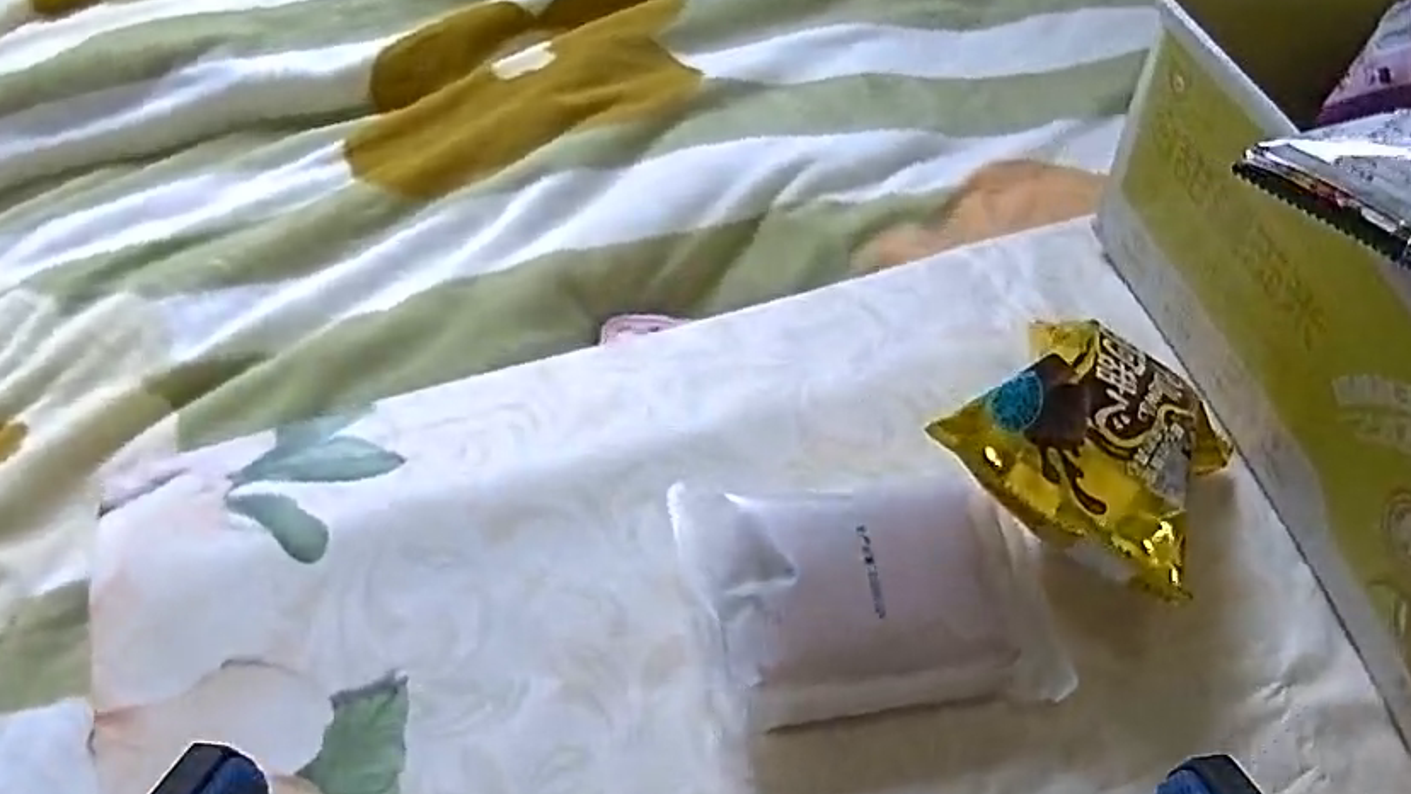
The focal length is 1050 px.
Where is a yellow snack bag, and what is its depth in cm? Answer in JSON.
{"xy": [1093, 452], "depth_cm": 29.7}
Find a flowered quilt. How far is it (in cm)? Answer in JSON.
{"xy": [207, 137], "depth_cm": 71.8}
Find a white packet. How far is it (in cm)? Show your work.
Pixel: (871, 597)
Endpoints: (707, 611), (1017, 573)
Size in pixels = √((1017 - 707)² + (611 - 573)²) = 312 px
Actual size ≈ 9.2 cm
Depth = focal length × actual size / size in pixels = 1050 × 9.2 / 312 = 31.0 cm
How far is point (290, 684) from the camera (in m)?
0.30
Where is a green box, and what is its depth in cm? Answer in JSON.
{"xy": [1399, 477], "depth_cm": 27.1}
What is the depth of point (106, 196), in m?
0.68
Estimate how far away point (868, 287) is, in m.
0.41
